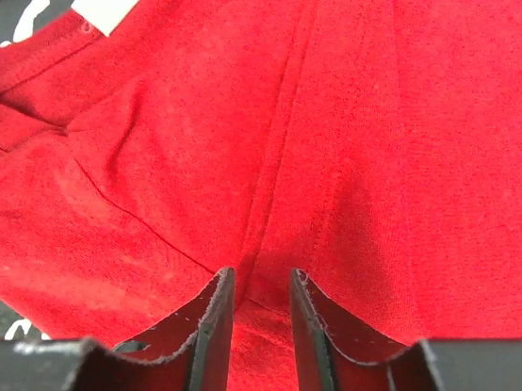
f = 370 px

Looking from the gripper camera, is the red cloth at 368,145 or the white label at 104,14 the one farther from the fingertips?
white label
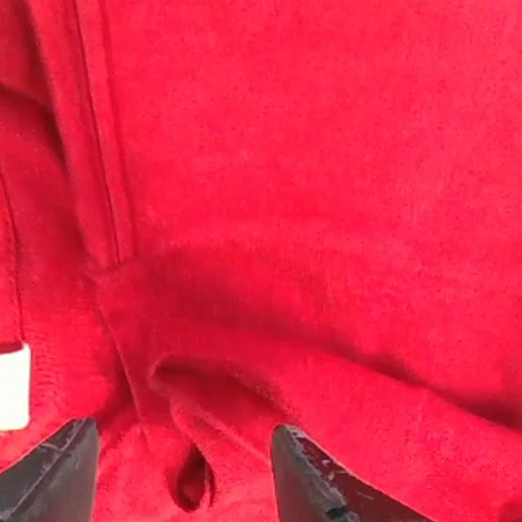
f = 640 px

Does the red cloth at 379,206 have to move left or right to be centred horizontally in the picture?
left
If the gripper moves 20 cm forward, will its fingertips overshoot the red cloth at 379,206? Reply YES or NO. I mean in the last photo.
YES
